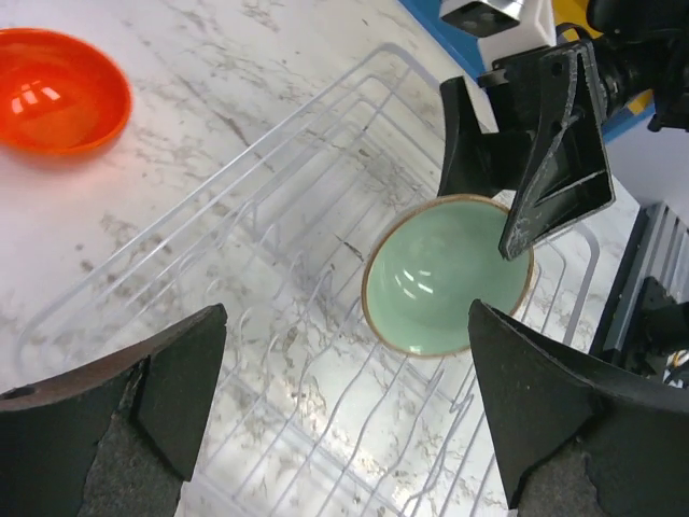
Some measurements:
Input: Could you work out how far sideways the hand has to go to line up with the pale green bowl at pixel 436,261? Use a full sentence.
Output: Centering the tool tip on the pale green bowl at pixel 436,261 calls for a sideways translation of 59 mm right.
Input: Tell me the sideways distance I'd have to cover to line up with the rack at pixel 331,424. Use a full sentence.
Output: The lateral offset of the rack at pixel 331,424 from the gripper fingertips is 15 mm left.
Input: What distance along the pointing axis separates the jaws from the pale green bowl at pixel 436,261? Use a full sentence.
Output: To be level with the pale green bowl at pixel 436,261, the gripper must still advance 99 mm.
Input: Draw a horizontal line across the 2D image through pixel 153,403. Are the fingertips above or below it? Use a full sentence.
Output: In the 2D image, the fingertips are above pixel 153,403.
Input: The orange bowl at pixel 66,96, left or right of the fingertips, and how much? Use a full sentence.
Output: The side-to-side move that centers the gripper on the orange bowl at pixel 66,96 is 231 mm left.
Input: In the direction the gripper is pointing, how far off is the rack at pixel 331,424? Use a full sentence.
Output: Looking down the gripper's axis, the fingertips are behind the rack at pixel 331,424 by 43 mm.
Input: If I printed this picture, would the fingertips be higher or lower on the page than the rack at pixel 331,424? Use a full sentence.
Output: In the picture, the fingertips appear higher than the rack at pixel 331,424.
